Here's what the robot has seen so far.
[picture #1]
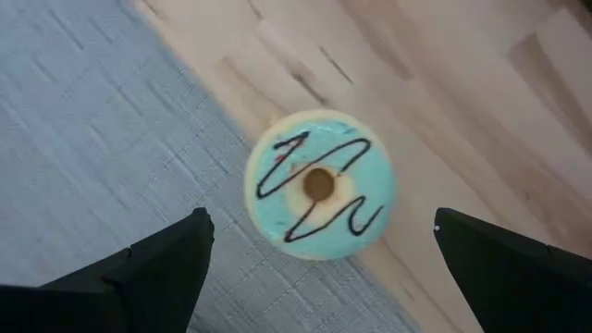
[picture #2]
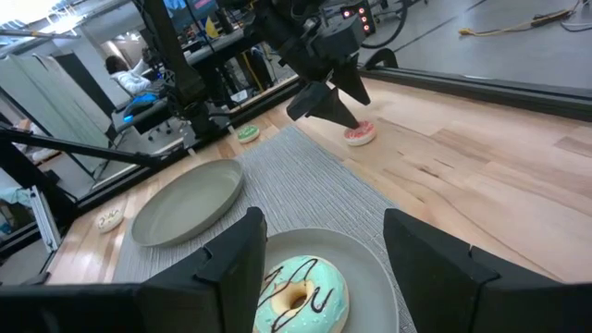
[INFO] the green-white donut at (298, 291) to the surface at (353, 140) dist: 25.6 centimetres
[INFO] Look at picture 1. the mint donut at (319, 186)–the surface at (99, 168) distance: 14.4 centimetres
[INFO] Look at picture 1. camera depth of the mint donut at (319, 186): 16.6 centimetres
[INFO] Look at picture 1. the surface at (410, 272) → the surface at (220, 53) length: 18.1 centimetres
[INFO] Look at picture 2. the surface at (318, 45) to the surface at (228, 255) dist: 38.2 centimetres
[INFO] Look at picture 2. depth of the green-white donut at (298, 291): 24.6 centimetres
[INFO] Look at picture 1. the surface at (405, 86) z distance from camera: 18.1 centimetres
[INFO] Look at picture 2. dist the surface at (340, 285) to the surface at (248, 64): 178.8 centimetres
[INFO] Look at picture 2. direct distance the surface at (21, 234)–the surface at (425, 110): 88.0 centimetres
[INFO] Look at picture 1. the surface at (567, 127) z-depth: 17.7 centimetres
